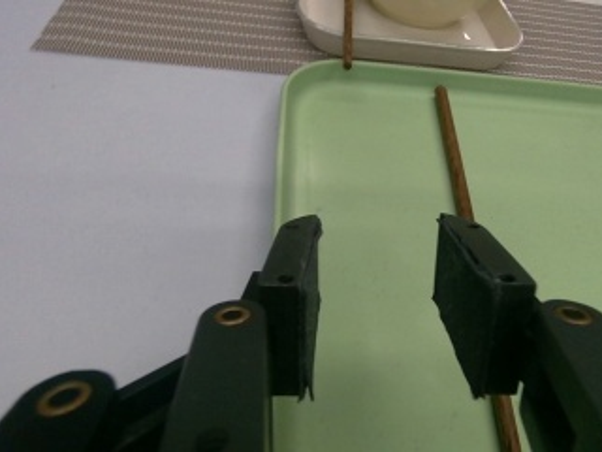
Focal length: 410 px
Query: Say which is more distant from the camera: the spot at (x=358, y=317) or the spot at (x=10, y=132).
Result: The spot at (x=10, y=132)
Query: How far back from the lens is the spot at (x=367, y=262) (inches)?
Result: ~6.4 inches
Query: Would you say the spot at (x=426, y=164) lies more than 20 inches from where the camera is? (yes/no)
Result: No
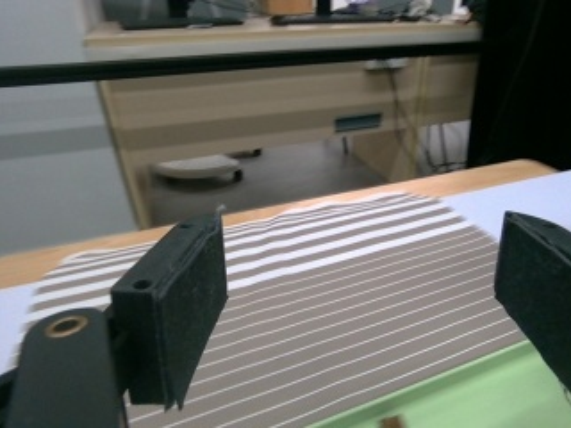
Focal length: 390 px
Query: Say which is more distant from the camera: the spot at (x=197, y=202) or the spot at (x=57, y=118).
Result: The spot at (x=197, y=202)
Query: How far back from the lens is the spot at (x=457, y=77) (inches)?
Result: ~62.4 inches
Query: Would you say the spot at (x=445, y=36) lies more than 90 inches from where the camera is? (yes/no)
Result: No
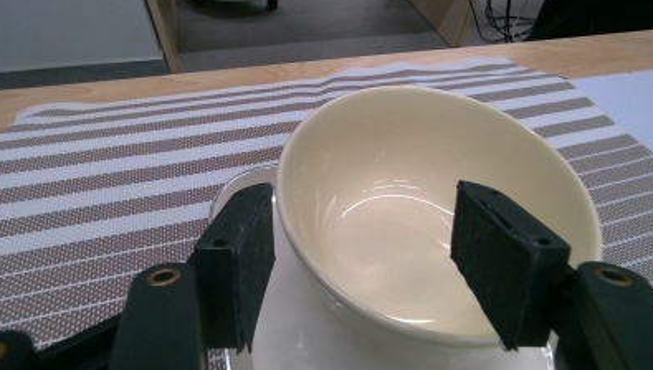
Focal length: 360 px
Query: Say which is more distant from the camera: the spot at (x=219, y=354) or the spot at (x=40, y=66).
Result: The spot at (x=40, y=66)
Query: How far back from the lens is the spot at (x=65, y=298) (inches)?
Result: ~6.6 inches
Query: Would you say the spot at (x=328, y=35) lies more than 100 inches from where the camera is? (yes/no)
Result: No
